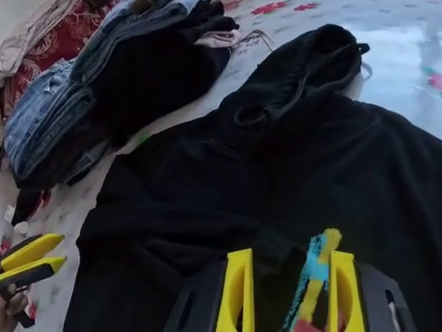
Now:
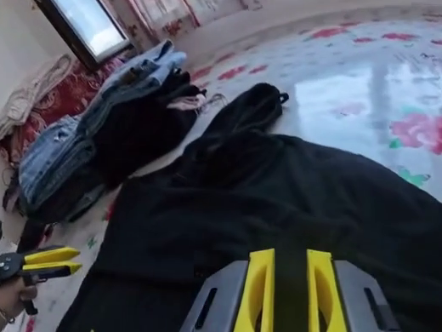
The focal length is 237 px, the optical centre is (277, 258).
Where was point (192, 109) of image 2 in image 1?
[225, 47]
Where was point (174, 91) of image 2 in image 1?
[205, 23]
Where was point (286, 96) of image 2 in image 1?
[365, 47]
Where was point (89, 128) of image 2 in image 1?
[87, 72]
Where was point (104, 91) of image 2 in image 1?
[106, 24]
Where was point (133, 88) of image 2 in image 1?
[147, 18]
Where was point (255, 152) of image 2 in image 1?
[339, 126]
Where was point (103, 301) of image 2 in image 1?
[119, 320]
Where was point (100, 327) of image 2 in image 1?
out of view
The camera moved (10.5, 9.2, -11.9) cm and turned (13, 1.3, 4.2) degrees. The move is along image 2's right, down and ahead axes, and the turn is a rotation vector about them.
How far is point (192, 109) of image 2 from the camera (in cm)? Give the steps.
In image 1: (225, 47)
Lens distortion: too large to triangulate
Depth ~ 66.6 cm
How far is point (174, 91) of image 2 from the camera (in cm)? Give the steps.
In image 1: (205, 23)
Lens distortion: too large to triangulate
Depth ~ 54.7 cm
